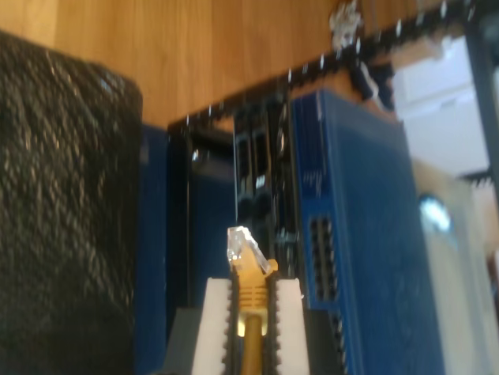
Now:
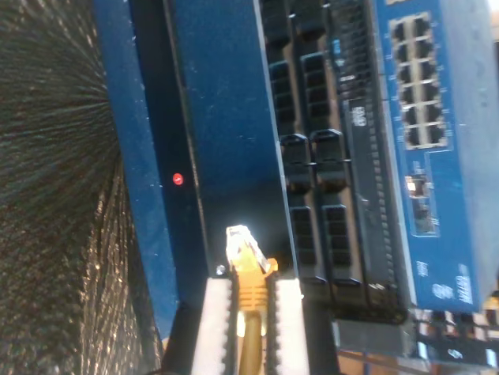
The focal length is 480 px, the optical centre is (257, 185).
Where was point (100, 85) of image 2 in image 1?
[127, 331]
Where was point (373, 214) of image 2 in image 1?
out of view
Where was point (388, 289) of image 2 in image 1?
out of view
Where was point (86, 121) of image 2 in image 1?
[112, 358]
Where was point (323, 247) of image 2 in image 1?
out of view
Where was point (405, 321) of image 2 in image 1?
out of view
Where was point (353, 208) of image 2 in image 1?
out of view
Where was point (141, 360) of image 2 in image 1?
out of view
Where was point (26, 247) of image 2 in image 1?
out of view
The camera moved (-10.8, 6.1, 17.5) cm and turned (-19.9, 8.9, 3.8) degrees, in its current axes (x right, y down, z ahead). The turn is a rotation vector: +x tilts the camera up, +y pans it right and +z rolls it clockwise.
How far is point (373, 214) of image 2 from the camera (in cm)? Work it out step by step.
In image 1: out of view, so can't triangulate
Estimated depth: about 34.3 cm
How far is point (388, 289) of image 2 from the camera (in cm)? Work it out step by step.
In image 1: out of view, so can't triangulate
Estimated depth: about 34.5 cm
